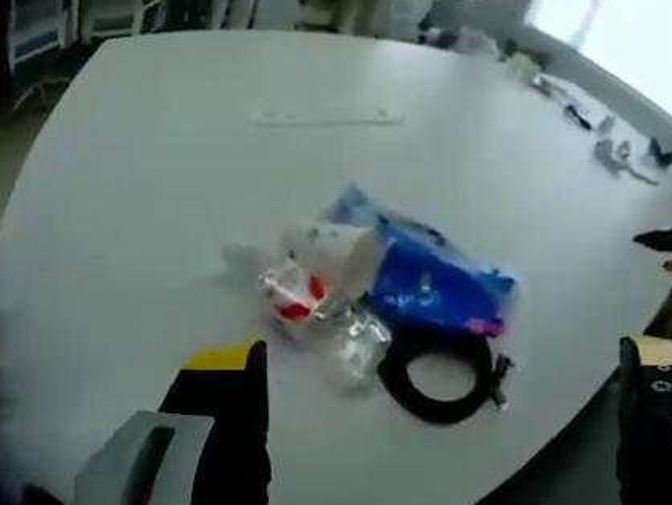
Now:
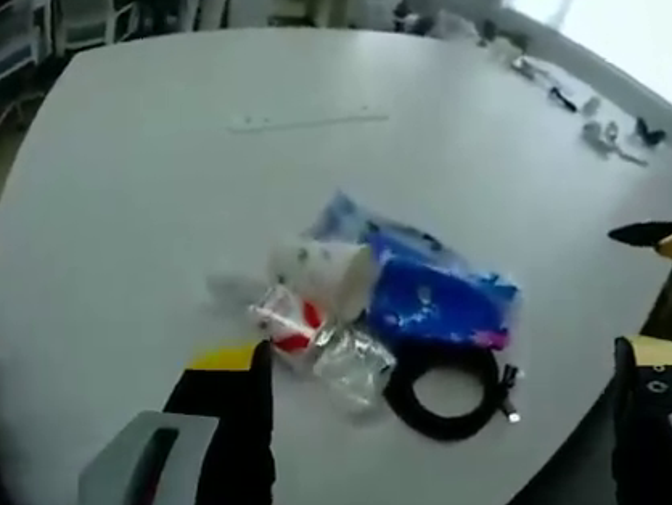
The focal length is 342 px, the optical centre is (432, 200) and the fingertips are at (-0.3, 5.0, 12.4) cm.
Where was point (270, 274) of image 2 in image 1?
[281, 248]
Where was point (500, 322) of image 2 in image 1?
[496, 312]
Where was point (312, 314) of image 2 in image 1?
[317, 287]
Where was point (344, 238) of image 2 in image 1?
[354, 224]
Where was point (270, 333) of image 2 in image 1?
[275, 301]
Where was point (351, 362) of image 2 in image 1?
[349, 338]
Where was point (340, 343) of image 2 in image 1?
[340, 318]
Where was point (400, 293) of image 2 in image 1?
[402, 278]
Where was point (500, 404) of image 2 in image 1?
[492, 392]
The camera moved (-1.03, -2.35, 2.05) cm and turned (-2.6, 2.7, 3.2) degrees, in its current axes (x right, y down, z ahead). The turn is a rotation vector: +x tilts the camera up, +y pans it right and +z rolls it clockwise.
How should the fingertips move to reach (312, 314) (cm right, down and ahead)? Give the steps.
In image 1: (317, 287)
Lens distortion: too large to triangulate
Estimated depth ≈ 24.2 cm
Right of the camera ≈ -9.3 cm
Down from the camera ≈ 8.8 cm
From the fingertips = (right, down, depth) - fingertips = (-9.3, 8.8, 24.2) - (-0.3, 5.0, 12.4) = (-9.0, 3.8, 11.8) cm
Between the fingers? no
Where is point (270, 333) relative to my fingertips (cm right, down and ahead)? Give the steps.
In image 1: (275, 301)
Lens distortion: too large to triangulate
Estimated depth ≈ 22.1 cm
Right of the camera ≈ -12.2 cm
Down from the camera ≈ 10.0 cm
From the fingertips = (right, down, depth) - fingertips = (-12.2, 10.0, 22.1) - (-0.3, 5.0, 12.4) = (-11.9, 5.0, 9.7) cm
Between the fingers? no
